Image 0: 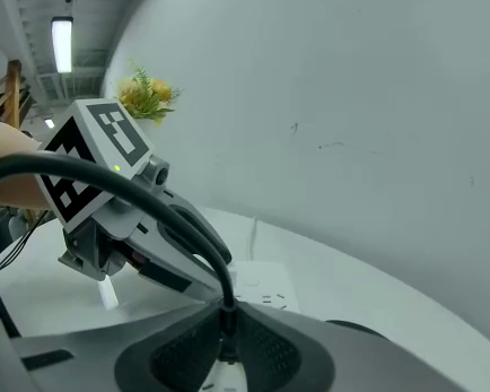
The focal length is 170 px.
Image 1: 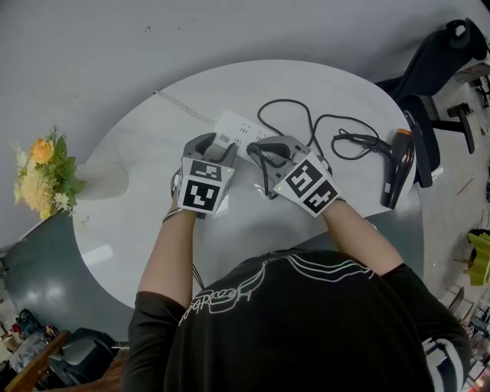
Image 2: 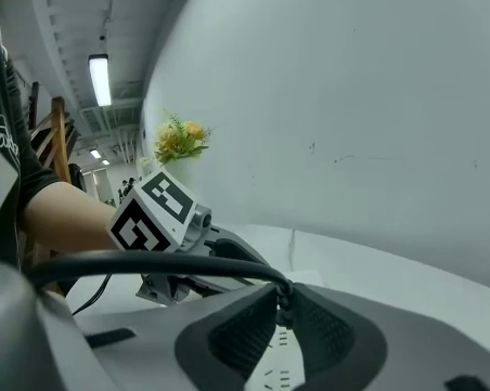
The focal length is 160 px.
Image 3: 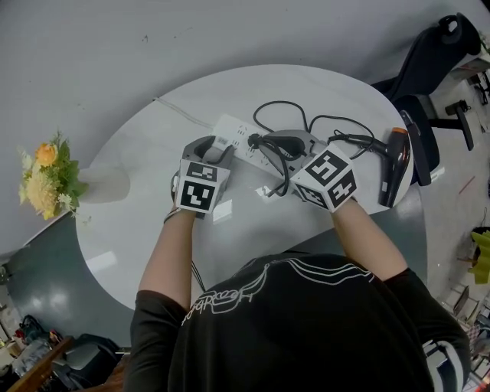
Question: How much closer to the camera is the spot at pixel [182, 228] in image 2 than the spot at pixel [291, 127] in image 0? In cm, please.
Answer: 19.3cm

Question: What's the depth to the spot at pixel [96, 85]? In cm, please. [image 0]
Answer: about 225.0cm

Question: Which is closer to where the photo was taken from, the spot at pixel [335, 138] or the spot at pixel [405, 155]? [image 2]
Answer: the spot at pixel [405, 155]

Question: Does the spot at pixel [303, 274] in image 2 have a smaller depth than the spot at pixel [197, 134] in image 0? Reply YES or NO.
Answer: YES

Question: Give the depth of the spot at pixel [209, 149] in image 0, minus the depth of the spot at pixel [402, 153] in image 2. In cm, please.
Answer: 34.0cm

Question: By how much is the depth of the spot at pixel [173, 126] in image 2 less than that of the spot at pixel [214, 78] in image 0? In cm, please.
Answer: 9.6cm

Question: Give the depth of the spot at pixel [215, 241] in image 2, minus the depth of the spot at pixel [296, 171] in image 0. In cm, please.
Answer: -14.4cm

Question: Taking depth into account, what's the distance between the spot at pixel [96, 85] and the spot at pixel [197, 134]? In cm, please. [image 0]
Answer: about 358.7cm

